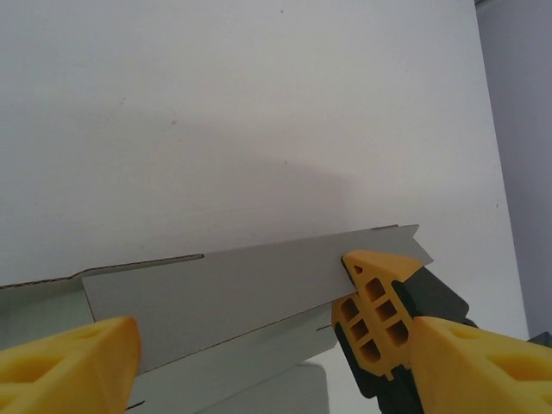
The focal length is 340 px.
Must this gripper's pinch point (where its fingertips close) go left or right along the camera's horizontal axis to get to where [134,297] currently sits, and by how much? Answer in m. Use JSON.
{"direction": "left", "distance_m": 0.047}

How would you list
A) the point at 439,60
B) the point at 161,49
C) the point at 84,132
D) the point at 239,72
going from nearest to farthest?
the point at 84,132 < the point at 161,49 < the point at 239,72 < the point at 439,60

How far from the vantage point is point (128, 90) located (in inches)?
9.73

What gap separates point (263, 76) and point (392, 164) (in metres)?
0.18

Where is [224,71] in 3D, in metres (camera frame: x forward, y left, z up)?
(0.291, 0.042, 0.117)

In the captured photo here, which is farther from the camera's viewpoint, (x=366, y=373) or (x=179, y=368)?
(x=179, y=368)

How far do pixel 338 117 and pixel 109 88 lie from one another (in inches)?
8.70

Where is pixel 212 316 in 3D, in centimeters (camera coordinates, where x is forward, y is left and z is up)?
(12.2, 2.2, -4.0)

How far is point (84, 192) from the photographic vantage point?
225 millimetres

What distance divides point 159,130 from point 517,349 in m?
0.25

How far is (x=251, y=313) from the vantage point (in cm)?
13.3

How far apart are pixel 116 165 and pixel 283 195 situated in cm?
14.2

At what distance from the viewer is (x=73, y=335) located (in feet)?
0.26

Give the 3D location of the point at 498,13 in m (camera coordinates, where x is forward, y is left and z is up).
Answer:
(0.555, -0.373, 0.320)

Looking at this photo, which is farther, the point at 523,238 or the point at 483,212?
the point at 523,238

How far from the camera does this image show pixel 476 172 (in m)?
0.50

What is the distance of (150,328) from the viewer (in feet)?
0.35

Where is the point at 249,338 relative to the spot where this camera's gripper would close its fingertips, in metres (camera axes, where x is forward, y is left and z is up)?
(0.183, 0.021, -0.073)

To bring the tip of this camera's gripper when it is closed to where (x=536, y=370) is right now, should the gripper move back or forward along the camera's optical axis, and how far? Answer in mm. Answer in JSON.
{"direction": "back", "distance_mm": 25}

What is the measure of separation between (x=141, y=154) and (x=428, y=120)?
0.37m

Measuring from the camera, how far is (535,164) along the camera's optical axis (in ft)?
1.77

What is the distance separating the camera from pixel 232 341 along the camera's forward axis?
0.27 meters

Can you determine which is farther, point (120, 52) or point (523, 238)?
point (523, 238)

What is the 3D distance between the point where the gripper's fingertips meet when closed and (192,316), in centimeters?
3.9

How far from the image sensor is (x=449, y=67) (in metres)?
0.49

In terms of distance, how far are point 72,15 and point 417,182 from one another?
1.263ft

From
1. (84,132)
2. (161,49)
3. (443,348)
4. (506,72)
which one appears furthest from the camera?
(506,72)
